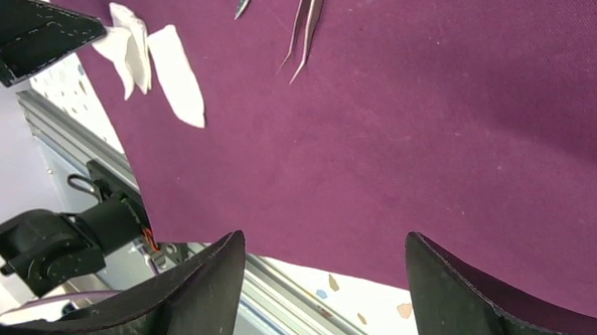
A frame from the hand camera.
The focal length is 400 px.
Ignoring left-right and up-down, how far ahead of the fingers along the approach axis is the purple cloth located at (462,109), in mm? 73 mm
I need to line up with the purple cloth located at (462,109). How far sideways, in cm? right: 6.7 cm
